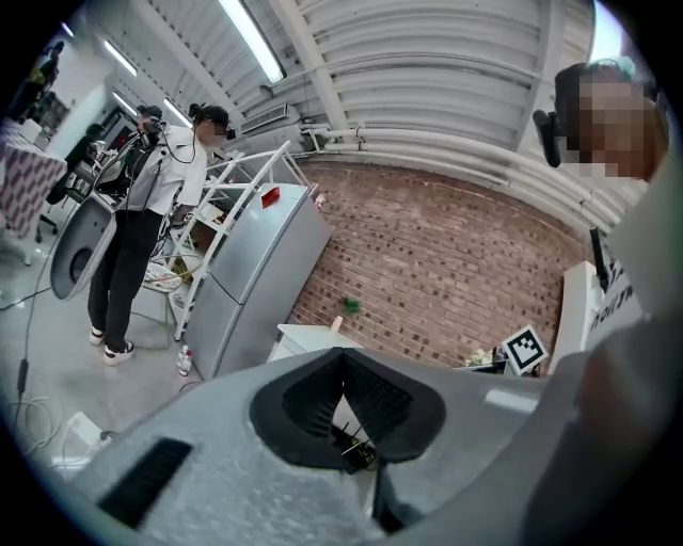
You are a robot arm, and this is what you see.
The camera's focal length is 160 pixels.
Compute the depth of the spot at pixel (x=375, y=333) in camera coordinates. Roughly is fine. 112 centimetres
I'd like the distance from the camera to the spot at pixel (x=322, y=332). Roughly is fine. 100 centimetres
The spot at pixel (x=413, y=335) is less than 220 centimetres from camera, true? yes
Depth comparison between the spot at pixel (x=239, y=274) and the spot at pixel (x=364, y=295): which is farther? the spot at pixel (x=364, y=295)
